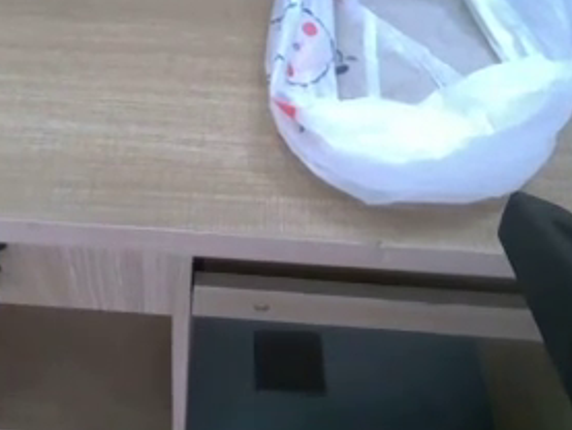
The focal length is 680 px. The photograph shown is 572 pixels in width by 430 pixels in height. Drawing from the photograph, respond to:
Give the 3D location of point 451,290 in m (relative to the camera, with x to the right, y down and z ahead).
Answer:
(0.123, 0.058, 0.543)

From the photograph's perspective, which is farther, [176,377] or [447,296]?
[176,377]

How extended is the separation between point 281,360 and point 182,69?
74.0 centimetres

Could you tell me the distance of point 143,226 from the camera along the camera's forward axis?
42.5 centimetres

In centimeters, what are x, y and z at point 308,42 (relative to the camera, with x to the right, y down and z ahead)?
(1.4, -12.0, 49.5)

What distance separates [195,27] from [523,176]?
26.6 centimetres

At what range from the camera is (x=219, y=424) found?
1.076 meters

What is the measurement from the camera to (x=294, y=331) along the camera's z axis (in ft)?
3.918

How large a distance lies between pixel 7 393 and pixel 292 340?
487 mm

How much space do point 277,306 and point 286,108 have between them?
0.176 m

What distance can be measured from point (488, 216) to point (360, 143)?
0.108m

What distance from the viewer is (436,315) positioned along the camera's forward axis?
55.8cm

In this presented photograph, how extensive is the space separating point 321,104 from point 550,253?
317 millimetres

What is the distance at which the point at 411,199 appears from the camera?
449 millimetres

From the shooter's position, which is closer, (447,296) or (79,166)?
(79,166)

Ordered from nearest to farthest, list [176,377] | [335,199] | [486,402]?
[335,199] < [176,377] < [486,402]

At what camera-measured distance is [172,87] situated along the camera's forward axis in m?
0.501

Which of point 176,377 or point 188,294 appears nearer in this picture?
point 188,294

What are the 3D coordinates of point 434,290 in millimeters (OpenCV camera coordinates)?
(110, 58, 542)

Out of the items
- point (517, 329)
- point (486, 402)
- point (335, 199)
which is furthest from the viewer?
point (486, 402)

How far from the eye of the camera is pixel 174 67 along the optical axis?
1.688ft

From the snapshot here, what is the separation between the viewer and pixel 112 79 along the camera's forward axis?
0.498 metres

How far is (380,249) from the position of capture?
44.8 centimetres
